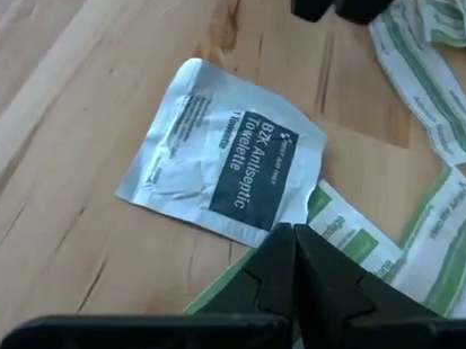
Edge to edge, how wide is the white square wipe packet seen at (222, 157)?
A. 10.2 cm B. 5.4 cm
B. 5.4 cm
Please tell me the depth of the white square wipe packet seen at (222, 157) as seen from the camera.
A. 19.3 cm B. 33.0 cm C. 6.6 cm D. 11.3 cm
D. 11.3 cm
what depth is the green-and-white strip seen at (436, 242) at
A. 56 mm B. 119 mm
B. 119 mm
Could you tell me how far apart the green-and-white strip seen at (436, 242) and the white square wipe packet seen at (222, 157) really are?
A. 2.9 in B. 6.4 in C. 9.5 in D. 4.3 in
A. 2.9 in
